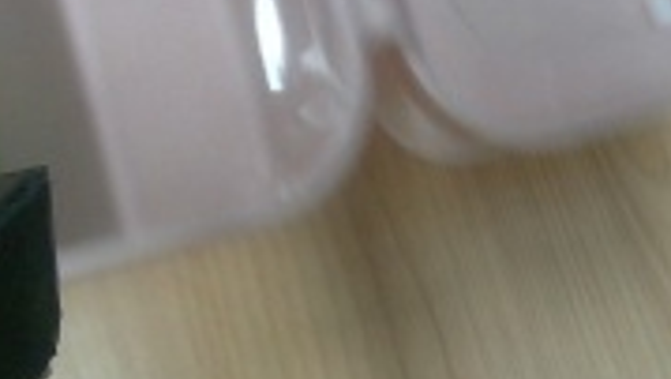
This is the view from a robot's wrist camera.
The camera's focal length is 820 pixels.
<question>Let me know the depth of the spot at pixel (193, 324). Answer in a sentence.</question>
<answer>The camera sees the spot at pixel (193, 324) at a depth of 26.8 centimetres.</answer>
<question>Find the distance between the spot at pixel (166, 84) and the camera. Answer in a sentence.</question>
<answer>The camera sees the spot at pixel (166, 84) at a depth of 27.3 centimetres.</answer>
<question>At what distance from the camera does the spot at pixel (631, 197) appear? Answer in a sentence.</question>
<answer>The estimated depth of the spot at pixel (631, 197) from the camera is 29.5 centimetres.</answer>
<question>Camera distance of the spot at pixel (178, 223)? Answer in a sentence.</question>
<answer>The depth of the spot at pixel (178, 223) is 26.9 centimetres.</answer>
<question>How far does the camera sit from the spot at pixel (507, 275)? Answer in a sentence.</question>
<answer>The distance between the lens and the spot at pixel (507, 275) is 28.5 centimetres.</answer>
